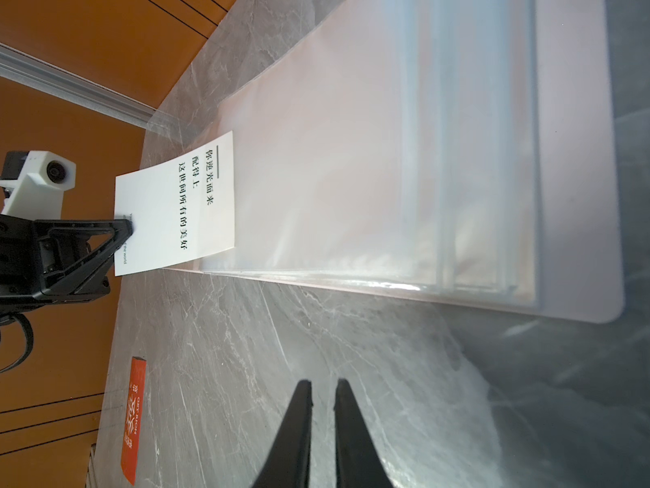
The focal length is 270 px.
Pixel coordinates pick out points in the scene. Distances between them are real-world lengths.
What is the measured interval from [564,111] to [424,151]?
1.74 inches

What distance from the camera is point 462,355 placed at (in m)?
0.105

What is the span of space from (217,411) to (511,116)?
26.8 centimetres

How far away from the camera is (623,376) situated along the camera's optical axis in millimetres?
76

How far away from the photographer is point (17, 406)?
535 mm

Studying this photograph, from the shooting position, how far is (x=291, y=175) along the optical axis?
6.60 inches

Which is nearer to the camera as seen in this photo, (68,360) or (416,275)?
(416,275)

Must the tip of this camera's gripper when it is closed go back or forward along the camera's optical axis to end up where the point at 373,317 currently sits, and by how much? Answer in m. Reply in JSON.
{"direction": "forward", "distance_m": 0.038}

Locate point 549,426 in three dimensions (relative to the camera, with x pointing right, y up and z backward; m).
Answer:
(0.069, -0.052, -0.085)

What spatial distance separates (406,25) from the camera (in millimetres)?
124

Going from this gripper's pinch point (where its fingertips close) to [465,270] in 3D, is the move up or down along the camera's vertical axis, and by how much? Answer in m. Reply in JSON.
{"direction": "up", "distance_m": 0.040}

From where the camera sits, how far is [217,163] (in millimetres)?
236

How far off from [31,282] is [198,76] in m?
0.314

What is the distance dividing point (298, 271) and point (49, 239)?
25.1 centimetres

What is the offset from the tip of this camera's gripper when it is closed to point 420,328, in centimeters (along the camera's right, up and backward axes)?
(4.1, 1.5, -2.1)

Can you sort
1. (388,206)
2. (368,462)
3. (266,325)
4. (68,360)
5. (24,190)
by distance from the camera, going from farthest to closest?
(68,360) > (24,190) > (266,325) > (388,206) > (368,462)

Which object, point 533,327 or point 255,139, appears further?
point 255,139

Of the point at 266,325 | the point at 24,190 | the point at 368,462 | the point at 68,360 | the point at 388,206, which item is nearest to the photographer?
the point at 368,462

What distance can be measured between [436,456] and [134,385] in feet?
1.524

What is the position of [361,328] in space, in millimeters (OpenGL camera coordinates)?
(18, -39, -138)

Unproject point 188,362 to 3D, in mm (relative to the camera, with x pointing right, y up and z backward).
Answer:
(-143, -116, -286)

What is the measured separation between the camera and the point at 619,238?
79 mm

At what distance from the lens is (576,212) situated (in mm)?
85

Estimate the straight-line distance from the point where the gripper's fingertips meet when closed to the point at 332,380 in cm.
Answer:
5.5

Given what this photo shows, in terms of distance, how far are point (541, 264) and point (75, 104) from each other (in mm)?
848

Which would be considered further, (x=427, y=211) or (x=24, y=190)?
(x=24, y=190)

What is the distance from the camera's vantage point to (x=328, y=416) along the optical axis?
146 millimetres
